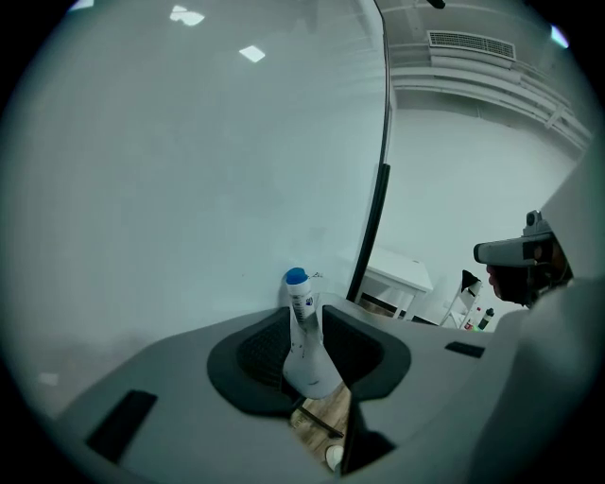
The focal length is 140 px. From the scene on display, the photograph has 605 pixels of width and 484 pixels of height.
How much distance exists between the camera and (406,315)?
2.327ft

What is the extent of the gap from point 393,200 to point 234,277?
182.7 centimetres

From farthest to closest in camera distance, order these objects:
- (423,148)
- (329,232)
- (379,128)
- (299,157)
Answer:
1. (423,148)
2. (379,128)
3. (329,232)
4. (299,157)

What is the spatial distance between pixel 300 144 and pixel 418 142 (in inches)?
83.82

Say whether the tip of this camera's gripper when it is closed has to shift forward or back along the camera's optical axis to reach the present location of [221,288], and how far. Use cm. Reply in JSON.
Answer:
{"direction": "back", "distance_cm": 4.4}

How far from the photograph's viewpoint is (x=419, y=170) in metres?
1.29

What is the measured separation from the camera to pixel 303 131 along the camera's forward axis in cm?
7.8

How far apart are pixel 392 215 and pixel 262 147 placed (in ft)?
5.86

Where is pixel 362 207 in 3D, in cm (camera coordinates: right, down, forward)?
(8.7, -4.9, 20.6)

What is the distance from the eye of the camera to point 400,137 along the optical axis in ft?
4.44

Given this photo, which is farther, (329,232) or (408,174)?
(408,174)

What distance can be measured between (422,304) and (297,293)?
6.638ft

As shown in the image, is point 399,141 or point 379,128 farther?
point 399,141

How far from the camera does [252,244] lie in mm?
75

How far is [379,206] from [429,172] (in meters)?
1.76

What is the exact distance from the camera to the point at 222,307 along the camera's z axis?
6.8cm

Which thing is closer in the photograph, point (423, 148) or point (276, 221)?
point (276, 221)

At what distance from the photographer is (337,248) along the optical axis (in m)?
0.17

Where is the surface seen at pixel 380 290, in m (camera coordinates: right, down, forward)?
(0.924, 0.624, 1.576)

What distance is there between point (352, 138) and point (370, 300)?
1899 mm

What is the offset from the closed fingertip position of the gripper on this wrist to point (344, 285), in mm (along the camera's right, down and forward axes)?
(64, 30, 137)

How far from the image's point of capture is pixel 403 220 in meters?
1.44

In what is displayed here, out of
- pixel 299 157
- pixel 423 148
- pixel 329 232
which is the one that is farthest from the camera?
pixel 423 148

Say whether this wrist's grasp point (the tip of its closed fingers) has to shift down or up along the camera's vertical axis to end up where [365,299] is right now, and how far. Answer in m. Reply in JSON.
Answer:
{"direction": "down", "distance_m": 0.704}

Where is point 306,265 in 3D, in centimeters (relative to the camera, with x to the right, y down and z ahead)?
(0.2, 2.2, 12.4)

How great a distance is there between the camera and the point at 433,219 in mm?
1257

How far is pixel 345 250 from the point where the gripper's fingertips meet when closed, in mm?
105
